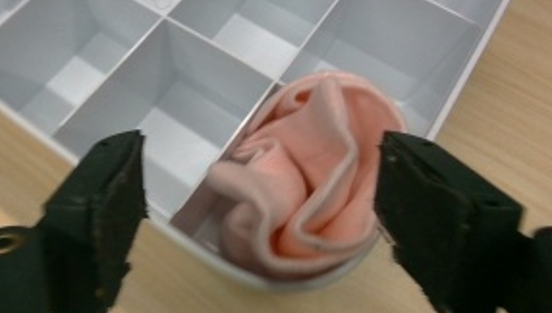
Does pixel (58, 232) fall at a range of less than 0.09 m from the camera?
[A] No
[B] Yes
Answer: [B]
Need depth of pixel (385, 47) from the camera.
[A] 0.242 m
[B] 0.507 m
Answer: [A]
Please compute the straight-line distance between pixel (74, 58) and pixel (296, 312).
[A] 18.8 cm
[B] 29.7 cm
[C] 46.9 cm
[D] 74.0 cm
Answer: [A]
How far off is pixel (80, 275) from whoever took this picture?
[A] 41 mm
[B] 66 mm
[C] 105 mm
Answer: [B]
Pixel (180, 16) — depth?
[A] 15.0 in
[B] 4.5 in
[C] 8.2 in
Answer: [C]
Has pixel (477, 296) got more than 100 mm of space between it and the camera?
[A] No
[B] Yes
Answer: [A]
